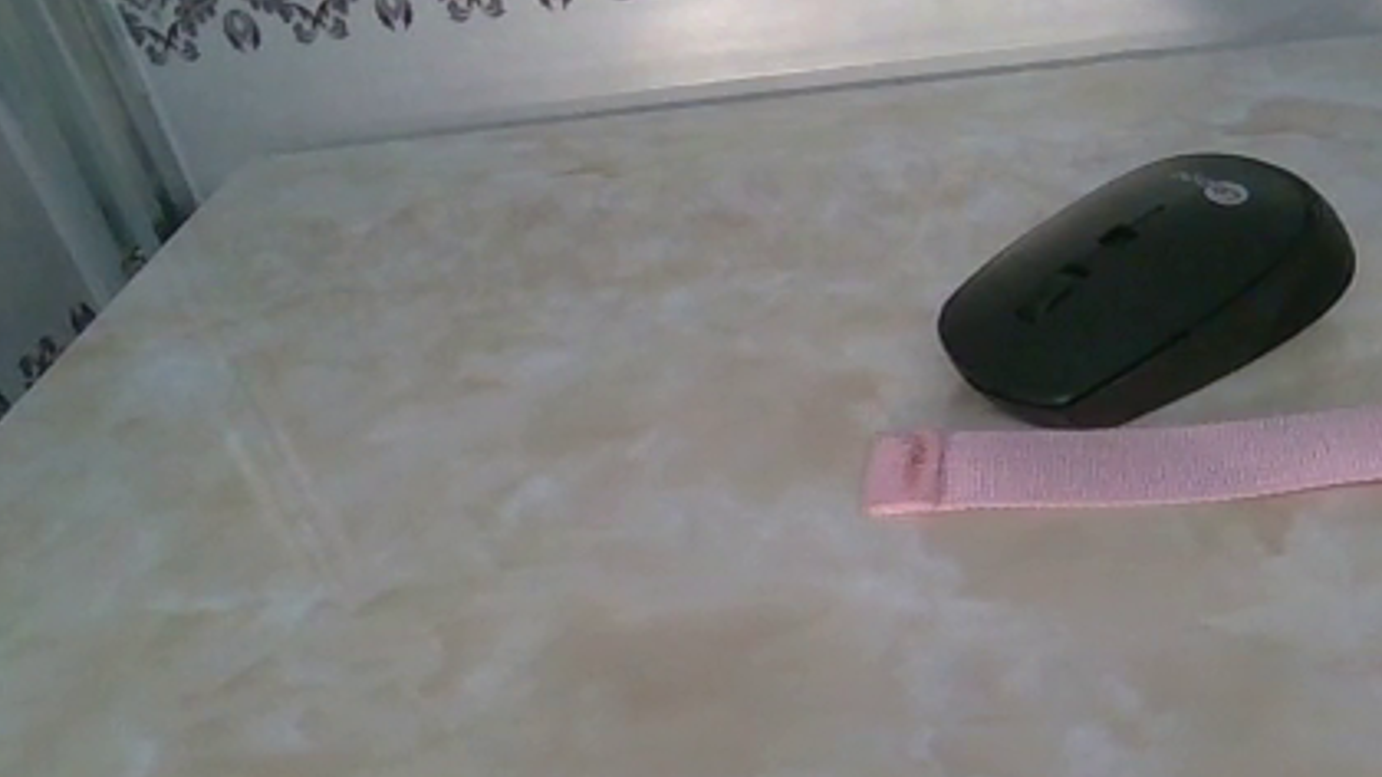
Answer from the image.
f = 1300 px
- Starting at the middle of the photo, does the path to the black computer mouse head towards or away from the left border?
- Away from
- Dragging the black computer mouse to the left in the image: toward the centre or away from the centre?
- Toward the centre
